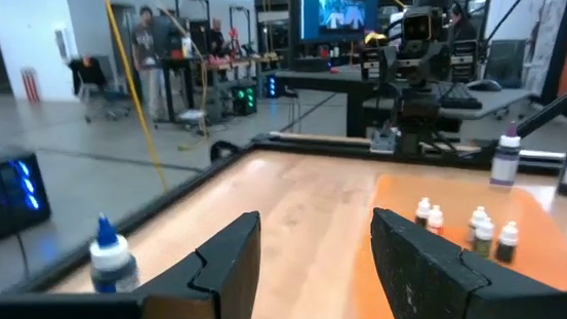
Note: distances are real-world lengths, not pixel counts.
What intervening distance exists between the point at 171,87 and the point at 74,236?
2641mm

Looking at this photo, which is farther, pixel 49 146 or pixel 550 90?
pixel 550 90

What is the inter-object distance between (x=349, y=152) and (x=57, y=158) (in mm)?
3405

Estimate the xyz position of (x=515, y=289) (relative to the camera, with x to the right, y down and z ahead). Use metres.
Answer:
(0.040, 0.023, 0.057)

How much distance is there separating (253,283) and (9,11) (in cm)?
653.4

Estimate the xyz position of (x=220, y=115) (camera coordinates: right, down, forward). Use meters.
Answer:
(-0.804, -0.566, 4.262)

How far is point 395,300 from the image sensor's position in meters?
0.087

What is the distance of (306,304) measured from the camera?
33.1 centimetres

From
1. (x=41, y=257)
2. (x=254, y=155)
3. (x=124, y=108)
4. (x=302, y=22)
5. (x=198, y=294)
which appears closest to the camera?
(x=198, y=294)

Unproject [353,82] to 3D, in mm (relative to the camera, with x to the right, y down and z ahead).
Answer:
(236, -261, 1125)

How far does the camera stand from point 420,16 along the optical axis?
53.8 cm

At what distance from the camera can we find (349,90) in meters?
1.146

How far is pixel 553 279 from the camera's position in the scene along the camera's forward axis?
1.167 feet

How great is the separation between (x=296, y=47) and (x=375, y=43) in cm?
69.0

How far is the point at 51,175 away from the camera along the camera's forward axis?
2.780 meters

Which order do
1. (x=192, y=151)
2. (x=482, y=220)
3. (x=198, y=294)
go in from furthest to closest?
1. (x=192, y=151)
2. (x=482, y=220)
3. (x=198, y=294)

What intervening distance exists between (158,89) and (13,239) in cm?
255.4

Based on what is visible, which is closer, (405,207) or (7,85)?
(405,207)

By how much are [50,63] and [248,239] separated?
628.0cm

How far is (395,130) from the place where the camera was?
0.749m

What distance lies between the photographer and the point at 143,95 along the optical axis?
13.689ft

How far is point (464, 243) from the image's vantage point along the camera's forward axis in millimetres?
425

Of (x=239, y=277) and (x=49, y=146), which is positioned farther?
(x=49, y=146)
